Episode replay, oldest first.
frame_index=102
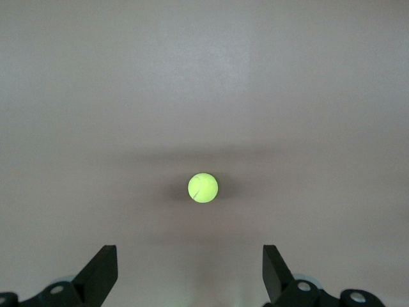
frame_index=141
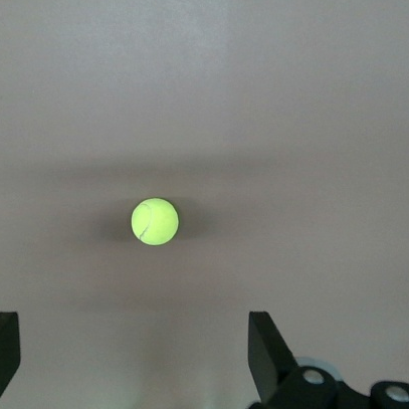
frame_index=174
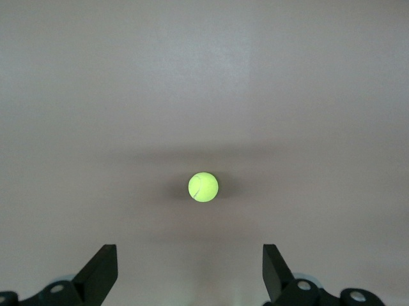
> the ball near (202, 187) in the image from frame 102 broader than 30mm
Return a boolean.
true
